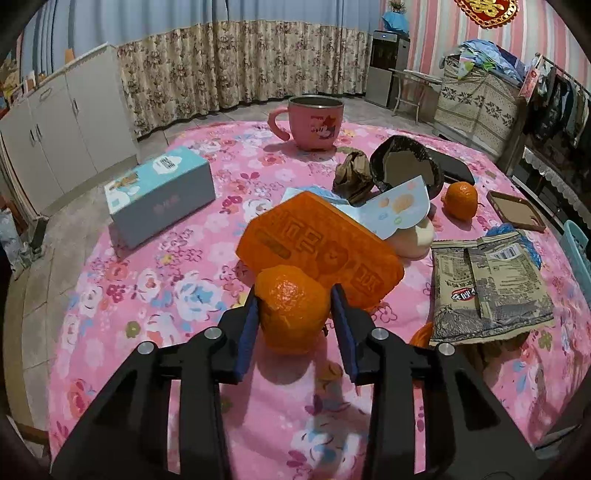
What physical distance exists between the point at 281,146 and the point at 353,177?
144mm

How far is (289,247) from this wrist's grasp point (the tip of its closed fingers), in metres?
0.03

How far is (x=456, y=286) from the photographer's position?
0.14 meters

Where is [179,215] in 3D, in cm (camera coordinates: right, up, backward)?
(-11.4, 1.9, -20.4)

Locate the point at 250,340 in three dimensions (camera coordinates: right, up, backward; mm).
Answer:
(-18, -43, -85)

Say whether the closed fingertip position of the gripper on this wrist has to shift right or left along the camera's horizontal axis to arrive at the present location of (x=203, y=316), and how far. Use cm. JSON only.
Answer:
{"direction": "left", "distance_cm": 6.3}

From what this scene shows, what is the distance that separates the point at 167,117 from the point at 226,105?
0.59m

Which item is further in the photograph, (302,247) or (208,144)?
(208,144)

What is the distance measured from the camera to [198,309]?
0.14 meters

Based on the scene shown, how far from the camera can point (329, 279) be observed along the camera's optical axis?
0.14 metres

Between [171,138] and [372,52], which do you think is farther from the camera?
[372,52]

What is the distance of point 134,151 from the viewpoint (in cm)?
124.2

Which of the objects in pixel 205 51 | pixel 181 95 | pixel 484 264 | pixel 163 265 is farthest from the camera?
pixel 181 95

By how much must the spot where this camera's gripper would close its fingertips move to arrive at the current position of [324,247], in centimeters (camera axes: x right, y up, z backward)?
(1.9, 2.7, -1.2)

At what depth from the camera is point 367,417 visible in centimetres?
9.6

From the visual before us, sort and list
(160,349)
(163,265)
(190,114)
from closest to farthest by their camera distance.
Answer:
1. (160,349)
2. (163,265)
3. (190,114)

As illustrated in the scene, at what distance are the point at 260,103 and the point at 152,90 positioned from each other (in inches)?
44.82

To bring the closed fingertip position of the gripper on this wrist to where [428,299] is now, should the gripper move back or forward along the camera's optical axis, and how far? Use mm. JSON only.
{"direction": "forward", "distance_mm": 21}

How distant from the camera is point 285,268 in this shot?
0.12 m

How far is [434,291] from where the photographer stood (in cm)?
15.7

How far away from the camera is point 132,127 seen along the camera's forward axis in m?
1.37

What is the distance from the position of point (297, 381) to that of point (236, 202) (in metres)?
0.17

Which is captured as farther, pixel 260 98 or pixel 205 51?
pixel 260 98

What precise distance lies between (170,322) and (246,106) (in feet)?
7.84

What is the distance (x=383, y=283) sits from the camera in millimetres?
138

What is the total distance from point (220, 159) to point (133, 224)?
0.533 ft

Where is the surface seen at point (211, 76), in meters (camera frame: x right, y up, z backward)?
(-0.754, 1.430, -1.598)
